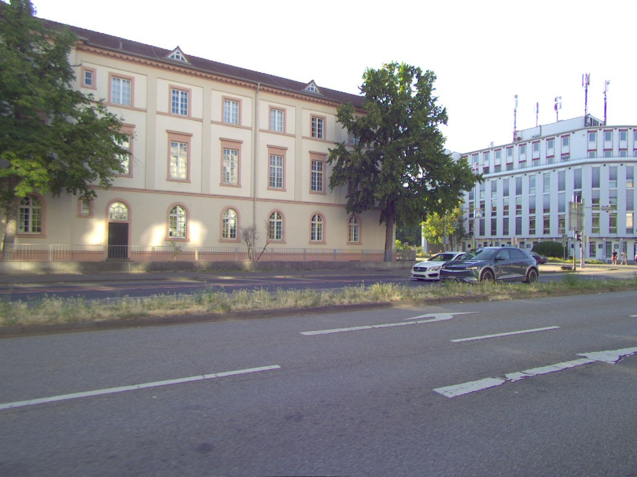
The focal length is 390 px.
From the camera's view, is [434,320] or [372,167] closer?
[434,320]

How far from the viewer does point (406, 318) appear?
26.3ft

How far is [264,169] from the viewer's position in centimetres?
2886

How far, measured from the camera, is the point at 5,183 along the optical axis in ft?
67.6

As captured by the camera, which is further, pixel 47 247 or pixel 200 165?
pixel 200 165

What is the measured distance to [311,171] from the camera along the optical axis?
31252 millimetres

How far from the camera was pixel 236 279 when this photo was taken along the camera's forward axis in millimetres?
17564

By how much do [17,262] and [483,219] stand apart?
77.6 metres

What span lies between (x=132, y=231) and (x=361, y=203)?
15.7 m

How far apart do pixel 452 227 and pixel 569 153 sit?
22.7m

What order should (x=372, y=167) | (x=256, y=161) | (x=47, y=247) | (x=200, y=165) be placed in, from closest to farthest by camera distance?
(x=47, y=247) → (x=200, y=165) → (x=256, y=161) → (x=372, y=167)

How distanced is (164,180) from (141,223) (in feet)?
10.1

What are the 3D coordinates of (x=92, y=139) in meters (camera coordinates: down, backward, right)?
(-4.16, -16.91, -9.91)

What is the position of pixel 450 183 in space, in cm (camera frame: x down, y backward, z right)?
(-409, -3052, 1017)

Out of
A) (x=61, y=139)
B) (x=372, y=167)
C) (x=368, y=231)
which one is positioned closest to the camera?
(x=61, y=139)

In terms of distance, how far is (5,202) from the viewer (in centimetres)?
2061

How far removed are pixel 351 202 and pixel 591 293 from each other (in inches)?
715

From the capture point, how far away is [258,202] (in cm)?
2844

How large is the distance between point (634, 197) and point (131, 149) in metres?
74.5

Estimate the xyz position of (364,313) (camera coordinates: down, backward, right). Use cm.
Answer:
(155, -849, 99)

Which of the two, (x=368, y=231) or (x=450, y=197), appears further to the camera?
(x=368, y=231)

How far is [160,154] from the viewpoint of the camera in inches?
990

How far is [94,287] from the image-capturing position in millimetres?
13239
